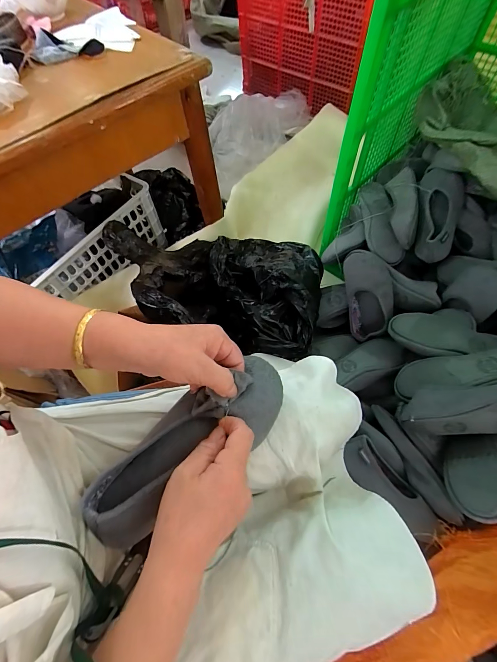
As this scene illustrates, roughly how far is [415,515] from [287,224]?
0.898 m

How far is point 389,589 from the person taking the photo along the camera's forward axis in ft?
0.984

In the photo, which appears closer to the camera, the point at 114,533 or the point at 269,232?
the point at 114,533

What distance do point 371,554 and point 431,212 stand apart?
2.349ft

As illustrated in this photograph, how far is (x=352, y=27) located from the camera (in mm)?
1067

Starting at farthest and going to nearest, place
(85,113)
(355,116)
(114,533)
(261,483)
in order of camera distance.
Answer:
1. (355,116)
2. (85,113)
3. (261,483)
4. (114,533)

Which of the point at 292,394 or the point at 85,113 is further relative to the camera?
the point at 85,113

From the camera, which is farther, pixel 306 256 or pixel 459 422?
pixel 306 256

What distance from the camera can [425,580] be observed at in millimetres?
312

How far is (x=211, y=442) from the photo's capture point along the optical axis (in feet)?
1.000

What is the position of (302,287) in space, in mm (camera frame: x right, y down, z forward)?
(117, -94, 669)

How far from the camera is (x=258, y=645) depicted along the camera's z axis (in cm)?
27.5

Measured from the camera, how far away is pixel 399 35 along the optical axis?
1.810ft

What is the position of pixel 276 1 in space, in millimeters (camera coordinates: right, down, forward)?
(108, -1272, 1198)

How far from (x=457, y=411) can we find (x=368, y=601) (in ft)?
1.169

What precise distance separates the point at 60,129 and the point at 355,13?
1.152 meters

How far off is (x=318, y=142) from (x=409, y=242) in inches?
30.06

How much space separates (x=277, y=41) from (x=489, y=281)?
1319 mm

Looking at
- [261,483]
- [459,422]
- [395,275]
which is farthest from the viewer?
[395,275]

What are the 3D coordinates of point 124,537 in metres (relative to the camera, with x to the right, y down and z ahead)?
(-0.120, 0.200, 0.301)

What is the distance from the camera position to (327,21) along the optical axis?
43.00 inches

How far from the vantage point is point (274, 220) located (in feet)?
3.634

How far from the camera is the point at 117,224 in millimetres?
772
